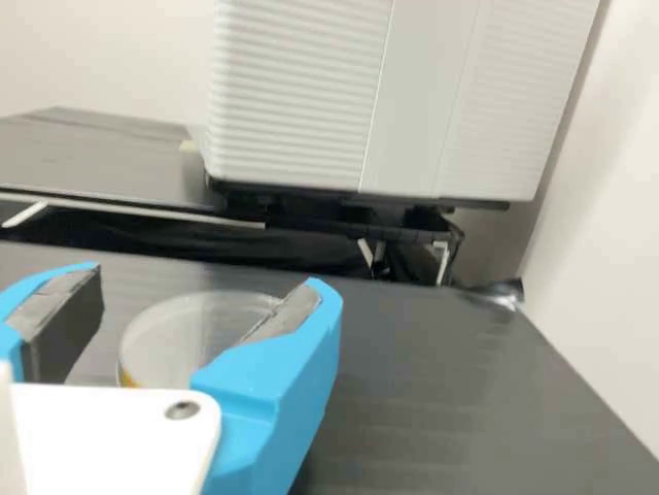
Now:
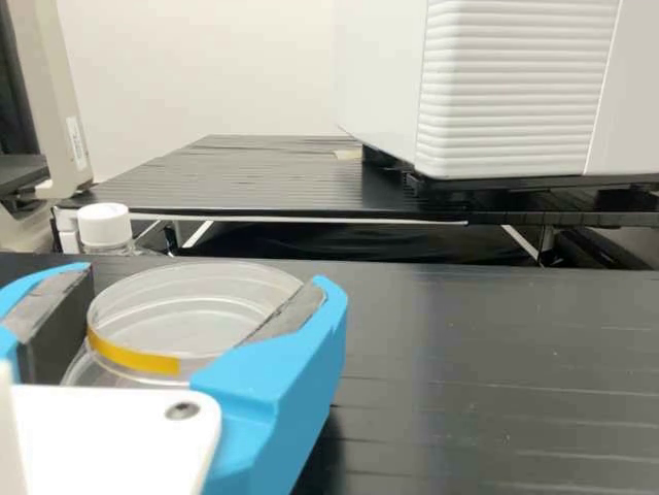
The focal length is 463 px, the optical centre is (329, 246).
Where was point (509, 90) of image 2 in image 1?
[284, 102]
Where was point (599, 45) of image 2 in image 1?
[369, 73]
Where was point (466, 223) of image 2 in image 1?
[264, 225]
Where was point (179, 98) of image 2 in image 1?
[39, 64]
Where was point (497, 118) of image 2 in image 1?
[274, 127]
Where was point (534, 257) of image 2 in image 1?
[369, 266]
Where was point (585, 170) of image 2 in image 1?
[359, 188]
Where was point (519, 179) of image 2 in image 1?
[303, 189]
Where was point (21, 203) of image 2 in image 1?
out of view
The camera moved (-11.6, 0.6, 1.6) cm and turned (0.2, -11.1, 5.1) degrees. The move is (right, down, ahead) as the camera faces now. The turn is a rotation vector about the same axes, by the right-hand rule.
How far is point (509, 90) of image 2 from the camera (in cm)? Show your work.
In image 1: (284, 102)
Lens distortion: small
With the camera's turn undone = (284, 102) rotated by (-0.2, 11.1, -5.1) degrees = (361, 105)
Disparity in x = 361 − 509 = -148 px
Pixels from centre = 361 − 329 = 32 px
Depth = (focal length × move right − pixels from centre × move ahead) ÷ disparity = (463 × (-11.6) − 32 × 1.6) ÷ (-148) = (-5370.8 − 51.2) ÷ (-148) = -5422 ÷ (-148) = 36.6 cm
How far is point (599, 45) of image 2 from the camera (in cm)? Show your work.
In image 1: (369, 73)
Lens distortion: small
With the camera's turn undone = (369, 73) rotated by (-0.2, 11.1, -5.1) degrees = (446, 62)
Disparity in x = 446 − 599 = -153 px
Pixels from centre = 446 − 329 = 117 px
Depth = (focal length × move right − pixels from centre × move ahead) ÷ disparity = (463 × (-11.6) − 117 × 1.6) ÷ (-153) = (-5370.8 − 187.2) ÷ (-153) = -5558 ÷ (-153) = 36.3 cm
